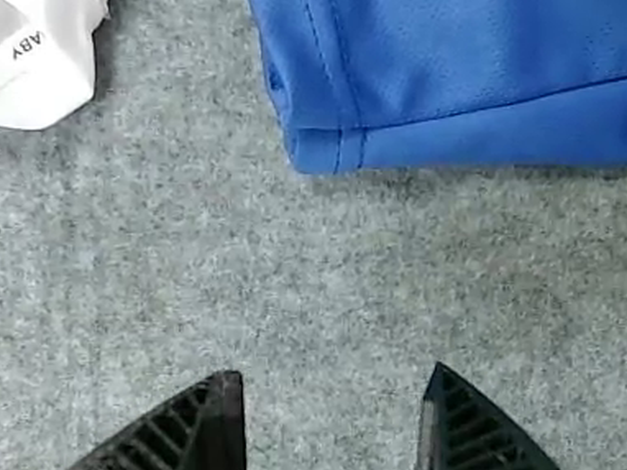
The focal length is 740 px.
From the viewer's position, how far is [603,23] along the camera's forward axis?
17.6 centimetres

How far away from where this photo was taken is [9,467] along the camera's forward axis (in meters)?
0.20

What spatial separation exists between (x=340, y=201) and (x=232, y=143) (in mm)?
32

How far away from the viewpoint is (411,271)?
19.3 cm

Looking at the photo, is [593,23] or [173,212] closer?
[593,23]

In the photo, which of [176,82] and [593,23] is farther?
[176,82]

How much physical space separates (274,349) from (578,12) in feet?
0.35

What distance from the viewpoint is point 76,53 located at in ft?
0.62

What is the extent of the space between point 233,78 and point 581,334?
11.0cm

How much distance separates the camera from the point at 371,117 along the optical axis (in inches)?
7.08

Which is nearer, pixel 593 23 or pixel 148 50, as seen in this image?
pixel 593 23

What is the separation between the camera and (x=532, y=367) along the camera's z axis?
0.625ft

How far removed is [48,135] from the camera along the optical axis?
20.0cm

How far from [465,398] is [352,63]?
0.09m

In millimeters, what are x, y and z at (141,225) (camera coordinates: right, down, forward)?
(-46, -2, 198)

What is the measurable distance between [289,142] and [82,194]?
0.198 feet

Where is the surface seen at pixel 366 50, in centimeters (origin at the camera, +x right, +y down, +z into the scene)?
(1.2, -4.3, 17.7)

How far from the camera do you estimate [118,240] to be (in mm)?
198

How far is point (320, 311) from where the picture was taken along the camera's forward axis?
0.19 meters

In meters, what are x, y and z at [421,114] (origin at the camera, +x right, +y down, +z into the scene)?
(0.026, -0.029, 0.181)

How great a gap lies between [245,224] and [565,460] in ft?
0.33
